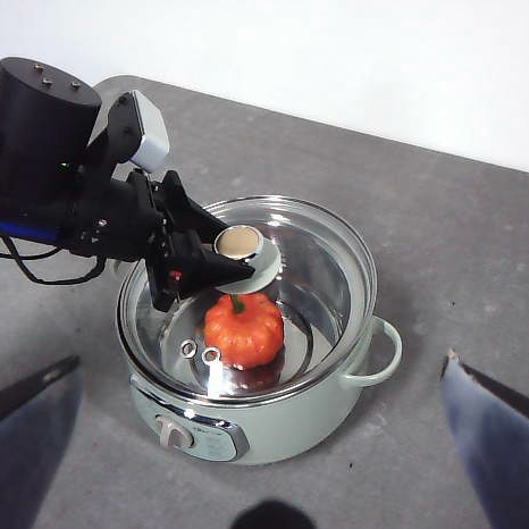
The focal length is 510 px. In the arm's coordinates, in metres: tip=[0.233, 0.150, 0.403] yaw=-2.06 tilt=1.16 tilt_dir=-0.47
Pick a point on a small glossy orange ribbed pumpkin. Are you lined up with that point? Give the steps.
Small glossy orange ribbed pumpkin: pixel (244, 327)
Spot straight below the gripper: below the image
Offset right in the image ≈ -0.027 m
Offset up in the image ≈ 0.236 m
Image right, in the arm's axes = (cos(yaw), sin(yaw)) = (cos(-2.06), sin(-2.06)) = (-0.470, -0.883)
Image up, in the arm's axes = (-sin(yaw), cos(yaw)) = (0.883, -0.470)
Move = offset right × image right + offset up × image up = -0.027 × (-0.470, -0.883) + 0.236 × (0.883, -0.470) = (0.221, -0.087) m
New position = tip + move = (0.233, 0.150) + (0.221, -0.087) = (0.454, 0.063) m
Length of the move = √(0.221² + (-0.087)²) = 0.238 m
Lined up (within 0.02 m)? 0.238 ≥ 0.02, so no
